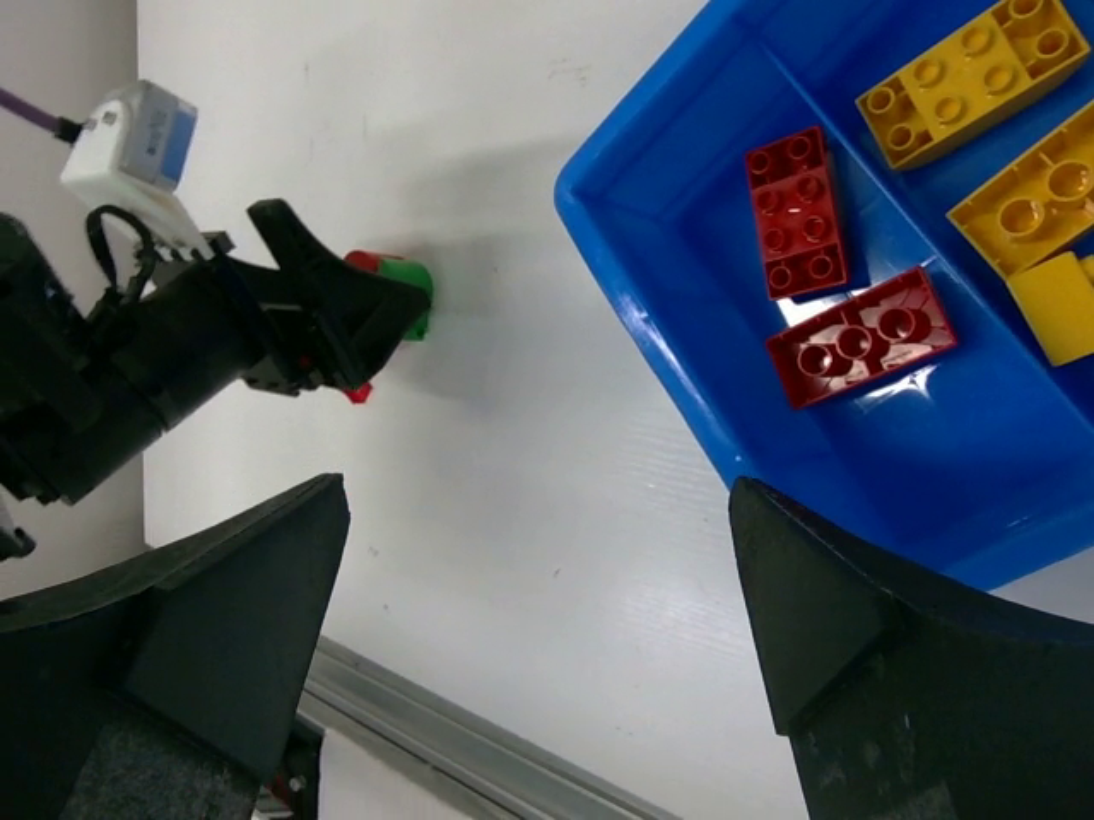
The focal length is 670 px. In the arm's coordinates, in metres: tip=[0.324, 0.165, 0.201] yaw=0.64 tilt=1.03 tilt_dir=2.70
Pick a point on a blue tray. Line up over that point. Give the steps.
Blue tray: at (959, 465)
Spot straight below the gripper: (726, 459)
Error right in the image ≈ 0.058 m
Error up in the image ≈ -0.006 m
Image right, in the arm's axes = (cos(yaw), sin(yaw)) = (cos(0.64), sin(0.64)) = (0.802, 0.597)
Image up, in the arm's axes = (-sin(yaw), cos(yaw)) = (-0.597, 0.802)
Move = error right × image right + error up × image up = 0.058 × (0.802, 0.597) + (-0.006) × (-0.597, 0.802) = (0.050, 0.030) m
New position = tip + move = (0.324, 0.165) + (0.050, 0.030) = (0.374, 0.195) m
Length of the move = √(0.050² + 0.030²) = 0.058 m
Lined up already (within 0.02 m)? 0.058 ≥ 0.02, so no
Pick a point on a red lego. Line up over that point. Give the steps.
Red lego: at (792, 187)
Spot straight below the gripper: (726, 459)
Error right in the image ≈ 0.003 m
Error up in the image ≈ 0.104 m
Image right, in the arm's axes = (cos(yaw), sin(yaw)) = (cos(0.64), sin(0.64)) = (0.802, 0.597)
Image up, in the arm's axes = (-sin(yaw), cos(yaw)) = (-0.597, 0.802)
Move = error right × image right + error up × image up = 0.003 × (0.802, 0.597) + 0.104 × (-0.597, 0.802) = (-0.060, 0.085) m
New position = tip + move = (0.324, 0.165) + (-0.060, 0.085) = (0.264, 0.250) m
Length of the move = √((-0.060)² + 0.085²) = 0.104 m
Lined up already (within 0.02 m)? 0.104 ≥ 0.02, so no
